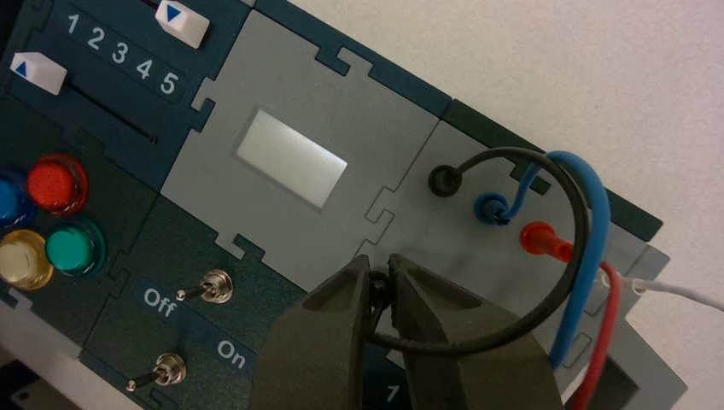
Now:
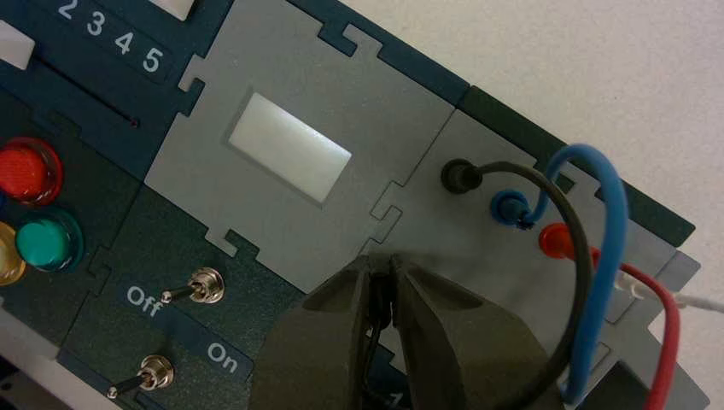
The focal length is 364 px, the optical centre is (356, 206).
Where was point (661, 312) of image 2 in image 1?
[636, 303]
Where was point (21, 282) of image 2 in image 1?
[49, 286]
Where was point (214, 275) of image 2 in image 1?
[224, 276]
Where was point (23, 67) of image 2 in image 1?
[56, 92]
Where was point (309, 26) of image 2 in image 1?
[307, 51]
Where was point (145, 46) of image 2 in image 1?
[163, 71]
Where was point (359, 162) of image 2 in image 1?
[354, 170]
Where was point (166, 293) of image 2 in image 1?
[181, 291]
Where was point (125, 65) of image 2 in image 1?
[144, 88]
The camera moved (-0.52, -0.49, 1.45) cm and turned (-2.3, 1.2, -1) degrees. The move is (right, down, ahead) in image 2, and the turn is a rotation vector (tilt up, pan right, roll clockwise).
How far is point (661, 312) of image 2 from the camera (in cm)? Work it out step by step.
In image 1: (636, 303)
Lens distortion: small
With the camera's turn undone = (636, 303) rotated by (2.3, -1.2, 1) degrees = (620, 291)
Shift in x = 620 − 661 = -41 px
Pixels from centre = 620 − 356 = 264 px
Depth = (focal length × move right − pixels from centre × move ahead) ÷ shift = (364 × (-0.52) − 264 × 1.45) ÷ (-41) = (-189.28 − 382.8) ÷ (-41) = -572.08 ÷ (-41) = 14.0 cm
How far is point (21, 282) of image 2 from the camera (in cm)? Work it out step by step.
In image 1: (49, 286)
Lens distortion: small
With the camera's turn undone = (49, 286) rotated by (2.3, -1.2, 1) degrees = (37, 267)
Shift in x = 37 − 21 = 16 px
Pixels from centre = 37 − 356 = -319 px
Depth = (focal length × move right − pixels from centre × move ahead) ÷ shift = (364 × (-0.52) − (-319) × 1.45) ÷ 16 = (-189.28 − (-462.55)) ÷ 16 = 273.27 ÷ 16 = 17.1 cm
